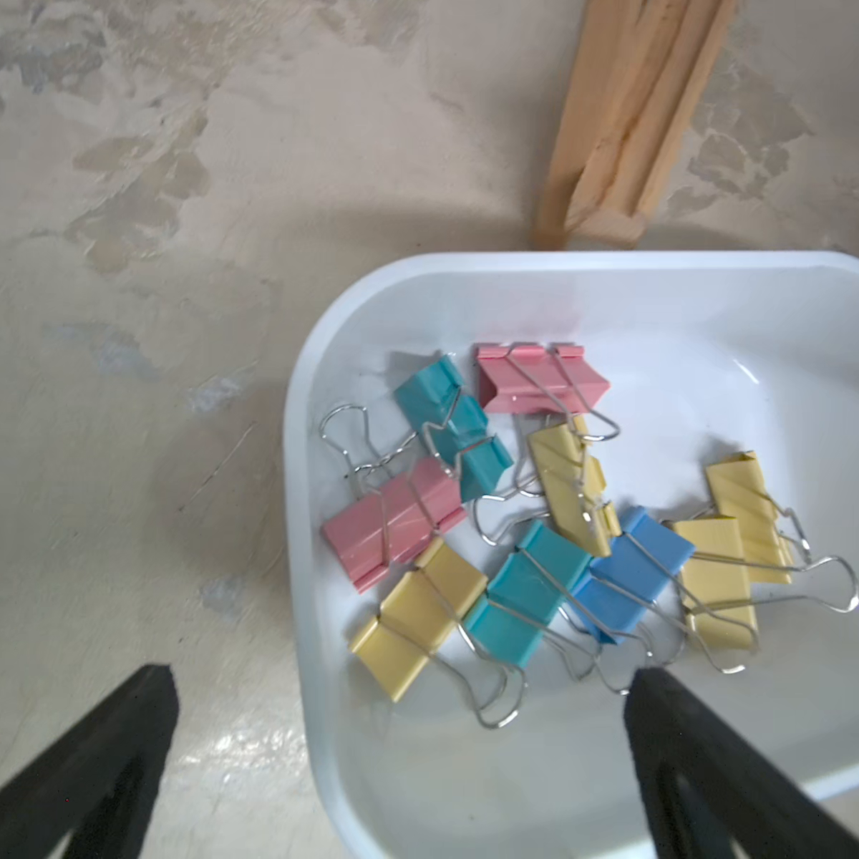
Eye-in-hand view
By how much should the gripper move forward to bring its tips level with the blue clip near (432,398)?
10.3 centimeters
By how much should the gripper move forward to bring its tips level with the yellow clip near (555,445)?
10.4 centimeters
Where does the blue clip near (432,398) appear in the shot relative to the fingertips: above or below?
above
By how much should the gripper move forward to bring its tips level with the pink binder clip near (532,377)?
11.4 centimeters
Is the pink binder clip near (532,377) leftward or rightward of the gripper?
right
